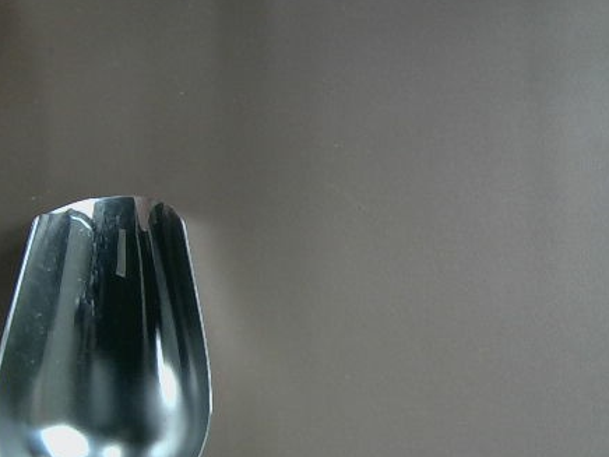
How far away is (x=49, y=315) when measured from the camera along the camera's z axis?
30.1cm

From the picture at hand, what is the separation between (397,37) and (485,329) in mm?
150

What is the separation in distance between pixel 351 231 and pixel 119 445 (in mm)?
146

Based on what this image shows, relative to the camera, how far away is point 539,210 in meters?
0.312

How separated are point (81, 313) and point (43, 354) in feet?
0.080

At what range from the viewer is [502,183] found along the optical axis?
0.313 m

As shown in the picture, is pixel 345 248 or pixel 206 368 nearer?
pixel 206 368

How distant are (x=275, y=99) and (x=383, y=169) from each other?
0.206 feet

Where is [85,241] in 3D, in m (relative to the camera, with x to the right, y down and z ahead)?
(-0.101, 0.006, 0.306)

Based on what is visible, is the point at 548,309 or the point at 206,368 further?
the point at 548,309

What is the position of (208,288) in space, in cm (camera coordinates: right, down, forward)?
(-4.7, 3.0, 32.2)

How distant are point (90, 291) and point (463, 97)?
200mm

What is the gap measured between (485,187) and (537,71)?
62mm

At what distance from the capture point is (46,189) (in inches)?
12.87

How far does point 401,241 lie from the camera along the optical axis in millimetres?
315

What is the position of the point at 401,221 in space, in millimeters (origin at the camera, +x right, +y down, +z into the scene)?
(48, -3, 316)

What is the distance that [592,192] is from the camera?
0.310 metres

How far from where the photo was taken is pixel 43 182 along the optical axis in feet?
1.073

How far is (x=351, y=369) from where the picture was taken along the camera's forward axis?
0.315 metres

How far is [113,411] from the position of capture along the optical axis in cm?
29.7
